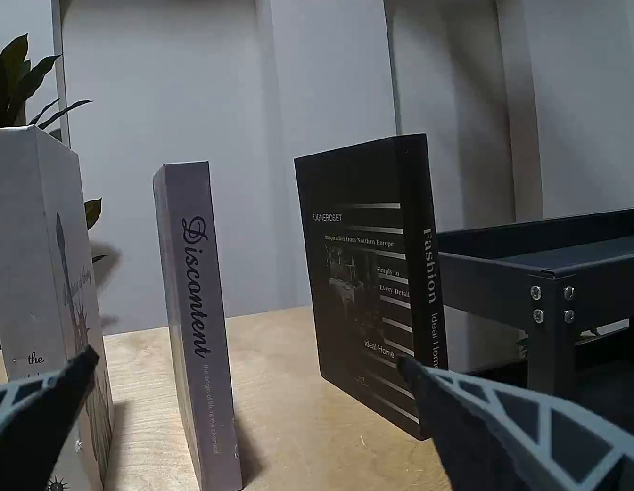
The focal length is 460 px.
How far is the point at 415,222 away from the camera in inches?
14.19

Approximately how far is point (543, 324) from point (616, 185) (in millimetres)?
2502

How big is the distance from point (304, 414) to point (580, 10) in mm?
2706

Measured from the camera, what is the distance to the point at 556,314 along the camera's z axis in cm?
39.2

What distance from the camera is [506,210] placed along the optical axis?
240.0 cm

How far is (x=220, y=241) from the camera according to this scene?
1.853 metres

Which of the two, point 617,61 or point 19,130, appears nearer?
point 19,130

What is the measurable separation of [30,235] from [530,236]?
800 millimetres

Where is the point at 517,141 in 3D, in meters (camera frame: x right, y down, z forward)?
(1.012, -0.521, 2.331)

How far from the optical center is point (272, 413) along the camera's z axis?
1.452 ft

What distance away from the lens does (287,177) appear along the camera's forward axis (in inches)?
69.90

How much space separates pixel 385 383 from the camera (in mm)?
413

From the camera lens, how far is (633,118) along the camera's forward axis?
2476 millimetres

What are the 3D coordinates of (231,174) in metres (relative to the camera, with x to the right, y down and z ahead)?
(-0.343, -0.294, 1.849)

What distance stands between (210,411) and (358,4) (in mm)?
1882

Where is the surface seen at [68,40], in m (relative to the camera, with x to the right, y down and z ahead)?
(-0.935, -0.788, 1.581)

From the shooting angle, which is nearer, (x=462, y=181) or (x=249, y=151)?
(x=249, y=151)

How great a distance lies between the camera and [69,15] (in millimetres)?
1576

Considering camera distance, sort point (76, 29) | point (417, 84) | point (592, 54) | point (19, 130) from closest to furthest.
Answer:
1. point (19, 130)
2. point (76, 29)
3. point (417, 84)
4. point (592, 54)

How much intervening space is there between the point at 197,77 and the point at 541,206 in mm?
1696

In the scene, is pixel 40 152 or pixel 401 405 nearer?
pixel 40 152

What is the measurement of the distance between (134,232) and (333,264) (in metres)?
1.458

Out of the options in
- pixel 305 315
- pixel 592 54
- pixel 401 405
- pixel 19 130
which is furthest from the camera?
pixel 592 54
